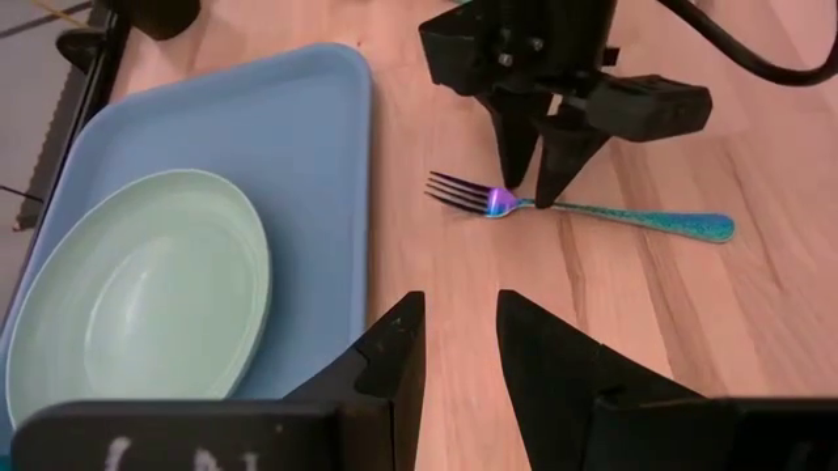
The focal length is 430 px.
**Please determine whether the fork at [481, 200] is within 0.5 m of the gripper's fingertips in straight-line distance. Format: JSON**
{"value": true}

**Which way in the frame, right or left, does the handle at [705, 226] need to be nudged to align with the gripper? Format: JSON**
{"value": "left"}

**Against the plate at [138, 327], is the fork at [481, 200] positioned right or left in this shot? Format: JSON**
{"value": "right"}

